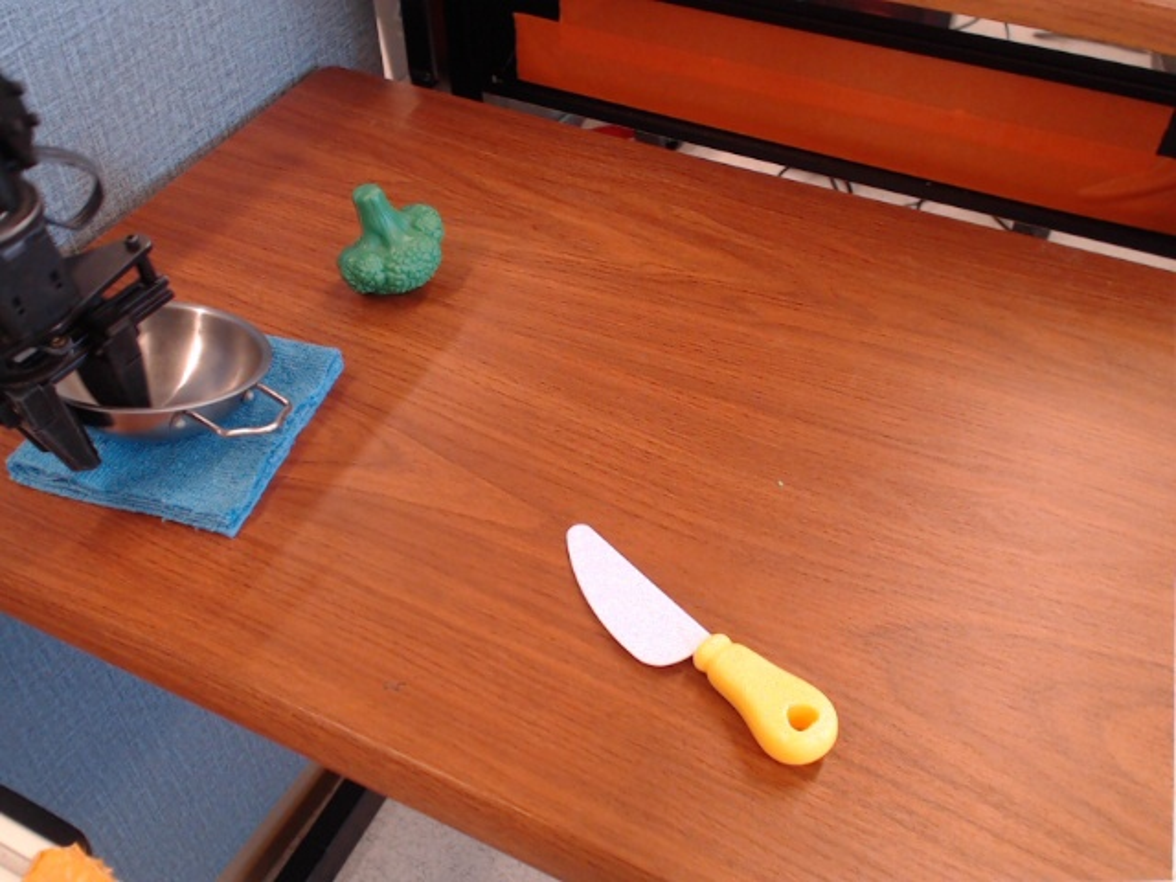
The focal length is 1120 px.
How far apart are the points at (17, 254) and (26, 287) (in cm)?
1.3
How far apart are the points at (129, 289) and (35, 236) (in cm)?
6.0
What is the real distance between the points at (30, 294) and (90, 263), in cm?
3.8
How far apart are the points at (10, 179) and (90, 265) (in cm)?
5.7
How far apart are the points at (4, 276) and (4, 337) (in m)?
0.03
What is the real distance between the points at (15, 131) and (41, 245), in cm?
4.0
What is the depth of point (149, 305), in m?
0.43
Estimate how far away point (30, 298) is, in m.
0.38
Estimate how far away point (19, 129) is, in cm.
35.8
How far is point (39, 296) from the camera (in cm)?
38.4
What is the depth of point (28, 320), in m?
0.38
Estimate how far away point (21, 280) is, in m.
0.38
